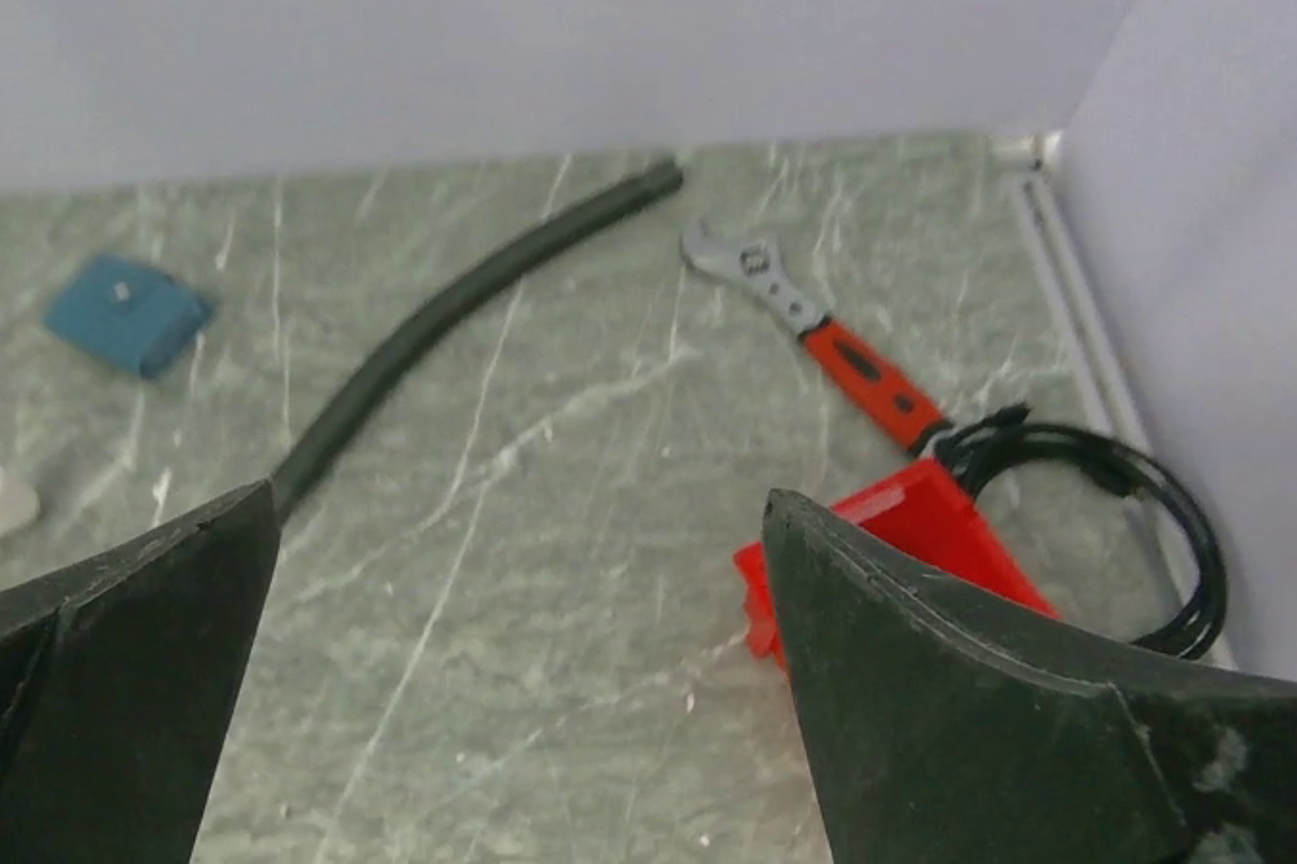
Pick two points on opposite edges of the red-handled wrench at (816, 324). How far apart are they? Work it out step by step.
Real size ~ 22.8 cm
Endpoints: (698, 222), (943, 434)
Apparent size = sqrt((943 - 698)**2 + (434 - 222)**2) = 324 px
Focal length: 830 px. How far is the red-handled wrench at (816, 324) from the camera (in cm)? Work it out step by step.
Depth = focal length * real size / apparent size = 830 * 22.8 / 324 = 58.4 cm
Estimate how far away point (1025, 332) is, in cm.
55.6
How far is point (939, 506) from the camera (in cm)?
41.9
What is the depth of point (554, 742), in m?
0.454
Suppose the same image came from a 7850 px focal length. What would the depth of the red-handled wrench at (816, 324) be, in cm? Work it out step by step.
Depth = focal length * real size / apparent size = 7850 * 22.8 / 324 = 552.4 cm
